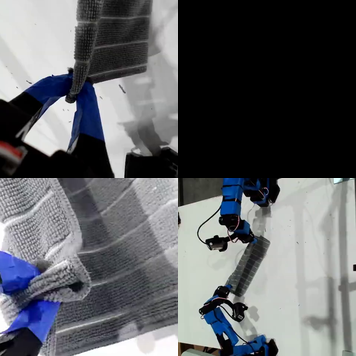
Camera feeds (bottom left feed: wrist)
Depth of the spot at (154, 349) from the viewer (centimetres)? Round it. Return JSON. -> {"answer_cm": 20}
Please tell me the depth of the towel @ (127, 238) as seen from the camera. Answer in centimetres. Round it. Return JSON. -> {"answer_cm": 18}
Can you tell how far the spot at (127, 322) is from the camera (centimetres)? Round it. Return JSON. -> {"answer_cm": 17}
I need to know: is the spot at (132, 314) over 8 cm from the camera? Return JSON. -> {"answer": true}
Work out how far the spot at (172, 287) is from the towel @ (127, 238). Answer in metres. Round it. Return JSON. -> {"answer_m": 0.04}
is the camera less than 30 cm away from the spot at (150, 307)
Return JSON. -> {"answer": true}
